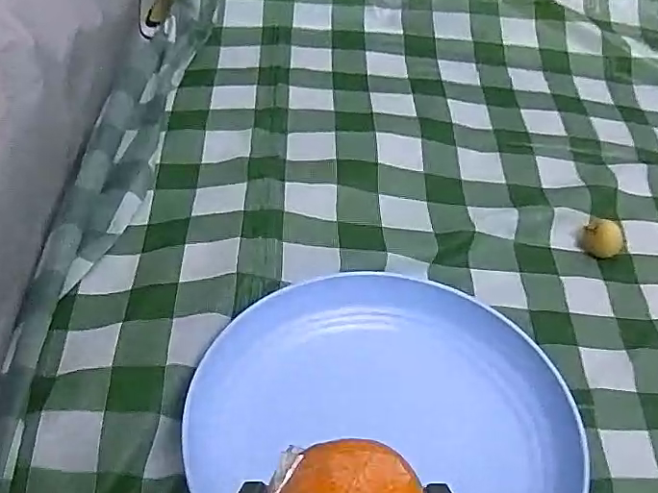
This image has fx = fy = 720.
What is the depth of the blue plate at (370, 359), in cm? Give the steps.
Actual span ≈ 19.4 cm
Edge pixels: (188, 396), (577, 409)
Span in the image = √((577 − 188)² + (409 − 396)²) = 389 px
Distance = focal length × actual span ÷ span in the image = 720 × 19.4 ÷ 389 = 35.9 cm
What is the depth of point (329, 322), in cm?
37.9
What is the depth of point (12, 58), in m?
0.313
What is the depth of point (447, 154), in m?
0.492
